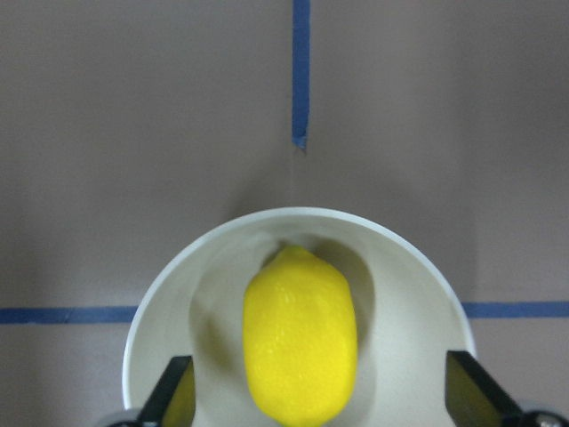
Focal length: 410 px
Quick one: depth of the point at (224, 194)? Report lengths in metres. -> approx. 0.244 m
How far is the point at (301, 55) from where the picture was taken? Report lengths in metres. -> approx. 0.238 m
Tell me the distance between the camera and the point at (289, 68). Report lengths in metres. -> approx. 0.239 m
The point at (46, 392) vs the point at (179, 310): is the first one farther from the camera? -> yep
